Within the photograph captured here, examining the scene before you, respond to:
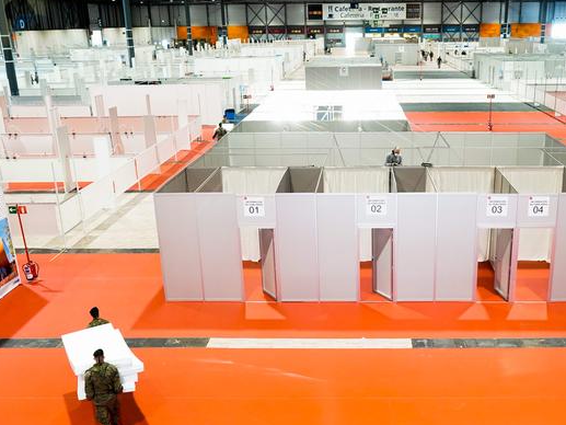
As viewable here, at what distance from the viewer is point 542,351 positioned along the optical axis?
8.65 m

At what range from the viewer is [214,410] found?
764cm

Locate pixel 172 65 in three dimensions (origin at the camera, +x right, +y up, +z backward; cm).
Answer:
(-749, 999, -3790)

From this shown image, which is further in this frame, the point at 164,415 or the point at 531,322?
the point at 531,322

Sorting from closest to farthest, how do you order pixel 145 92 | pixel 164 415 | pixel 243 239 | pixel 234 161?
pixel 164 415
pixel 243 239
pixel 234 161
pixel 145 92

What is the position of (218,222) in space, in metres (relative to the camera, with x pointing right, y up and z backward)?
(-1.17, -0.19, -10.18)

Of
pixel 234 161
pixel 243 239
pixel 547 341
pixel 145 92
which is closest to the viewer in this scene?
pixel 547 341

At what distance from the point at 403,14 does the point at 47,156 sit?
38.4m

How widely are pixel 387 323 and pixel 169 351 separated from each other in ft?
12.1

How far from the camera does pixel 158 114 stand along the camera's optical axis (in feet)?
89.6

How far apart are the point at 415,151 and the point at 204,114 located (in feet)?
51.6

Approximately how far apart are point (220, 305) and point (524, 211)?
5.75 m

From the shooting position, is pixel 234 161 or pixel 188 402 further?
pixel 234 161

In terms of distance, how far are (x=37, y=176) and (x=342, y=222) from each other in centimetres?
1294

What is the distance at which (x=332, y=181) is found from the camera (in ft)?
40.2

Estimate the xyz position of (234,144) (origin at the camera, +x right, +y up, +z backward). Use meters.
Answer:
(-1.32, 1.88, -15.31)

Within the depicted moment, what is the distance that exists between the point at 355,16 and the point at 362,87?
20.3m

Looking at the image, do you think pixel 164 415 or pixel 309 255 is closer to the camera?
pixel 164 415

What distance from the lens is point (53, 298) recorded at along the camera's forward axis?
11116 mm

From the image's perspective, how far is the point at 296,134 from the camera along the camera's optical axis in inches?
609

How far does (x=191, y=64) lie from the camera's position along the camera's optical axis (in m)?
41.0

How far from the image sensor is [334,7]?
46807 millimetres

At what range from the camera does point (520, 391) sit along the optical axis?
7.72 meters
